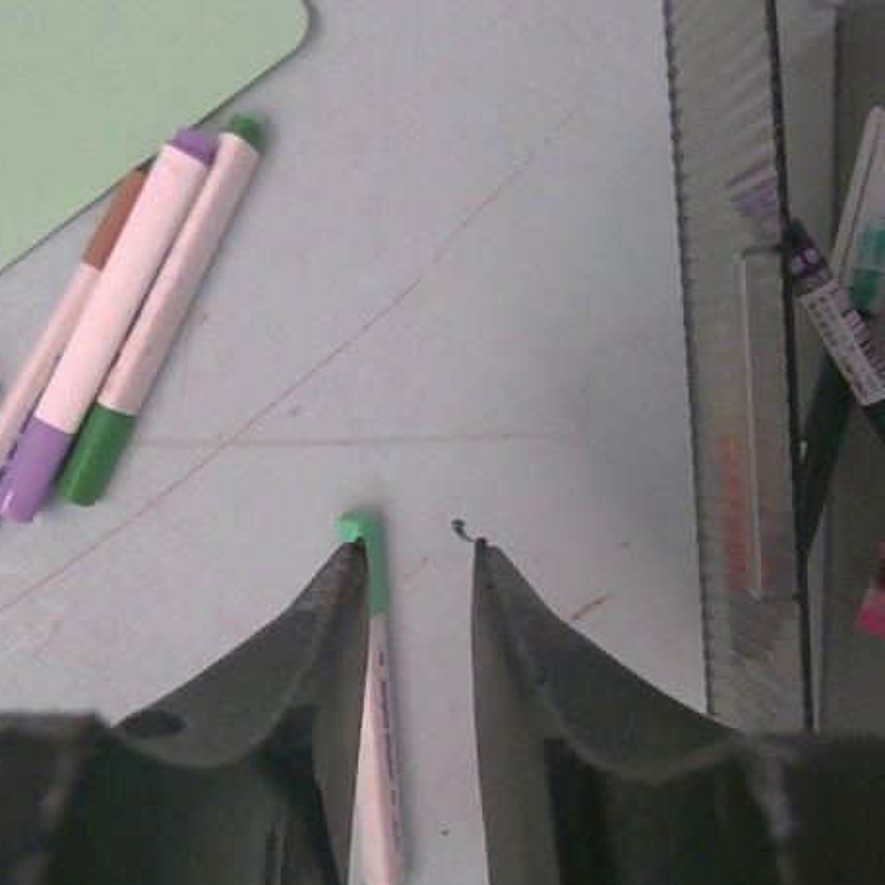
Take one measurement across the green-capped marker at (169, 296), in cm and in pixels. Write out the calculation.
True span ≈ 12.4 cm
Edge pixels: (72, 503), (254, 120)
Span in the image = √((254 - 72)² + (503 - 120)²) = 424 px
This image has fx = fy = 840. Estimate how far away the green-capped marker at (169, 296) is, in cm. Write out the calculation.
Distance from the camera = focal length × true span / span in the image = 840 × 12.4 / 424 = 24.6 cm
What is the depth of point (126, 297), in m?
0.23
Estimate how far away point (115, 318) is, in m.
0.24
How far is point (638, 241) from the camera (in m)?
0.26
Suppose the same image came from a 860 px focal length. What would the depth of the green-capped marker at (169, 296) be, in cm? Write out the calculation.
Distance from the camera = focal length × true span / span in the image = 860 × 12.4 / 424 = 25.2 cm
